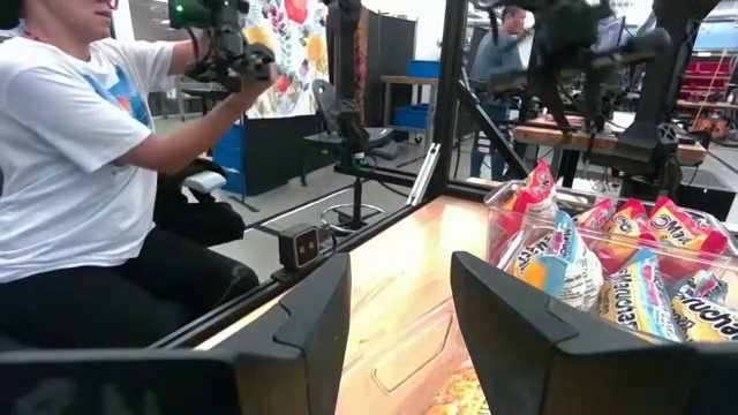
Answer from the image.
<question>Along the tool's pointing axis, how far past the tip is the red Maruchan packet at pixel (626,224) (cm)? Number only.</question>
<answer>29.2</answer>
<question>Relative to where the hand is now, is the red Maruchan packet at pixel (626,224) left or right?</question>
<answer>right</answer>
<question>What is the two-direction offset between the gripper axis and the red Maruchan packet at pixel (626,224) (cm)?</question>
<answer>28.3 right, 10.9 down</answer>
